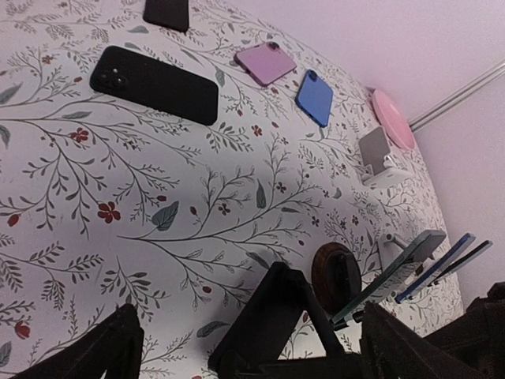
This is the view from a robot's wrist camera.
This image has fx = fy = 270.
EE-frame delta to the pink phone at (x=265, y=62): right by 2.3 centimeters, up by 9.2 centimeters, forward by 39.7 centimeters
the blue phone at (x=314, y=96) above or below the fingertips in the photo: above
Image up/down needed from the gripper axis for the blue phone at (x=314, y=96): up
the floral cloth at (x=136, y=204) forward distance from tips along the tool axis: 12.1 centimeters
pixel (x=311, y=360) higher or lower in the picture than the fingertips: lower
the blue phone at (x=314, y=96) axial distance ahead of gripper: 41.8 centimeters
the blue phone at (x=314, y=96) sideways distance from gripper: right by 11.3 centimeters
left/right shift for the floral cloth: left by 9.6 centimeters
